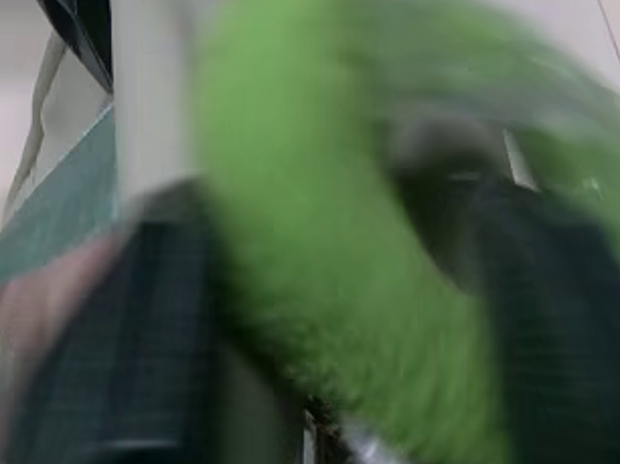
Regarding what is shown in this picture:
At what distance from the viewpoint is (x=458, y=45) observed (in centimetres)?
11.2

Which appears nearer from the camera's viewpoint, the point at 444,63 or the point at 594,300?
the point at 594,300

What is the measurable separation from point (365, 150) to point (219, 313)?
0.03m

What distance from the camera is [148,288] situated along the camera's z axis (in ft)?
0.24

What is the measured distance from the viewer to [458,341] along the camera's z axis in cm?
8.5

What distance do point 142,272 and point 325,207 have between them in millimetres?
21

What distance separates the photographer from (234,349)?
7.7 centimetres

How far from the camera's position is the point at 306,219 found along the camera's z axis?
0.276 feet

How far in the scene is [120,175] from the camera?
97 millimetres

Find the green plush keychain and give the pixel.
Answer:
[396, 177]

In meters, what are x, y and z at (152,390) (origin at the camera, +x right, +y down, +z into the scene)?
(-0.013, 0.013, 0.066)

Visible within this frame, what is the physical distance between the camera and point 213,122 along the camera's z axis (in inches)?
3.62

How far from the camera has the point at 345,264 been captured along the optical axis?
0.08 metres

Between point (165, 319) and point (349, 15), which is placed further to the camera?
point (349, 15)

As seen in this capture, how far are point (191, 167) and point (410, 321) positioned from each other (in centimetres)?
3.0

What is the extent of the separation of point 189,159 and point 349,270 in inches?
0.95

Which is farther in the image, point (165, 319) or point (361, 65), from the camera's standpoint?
point (361, 65)

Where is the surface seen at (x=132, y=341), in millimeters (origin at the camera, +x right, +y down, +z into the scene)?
(-15, 9, 69)
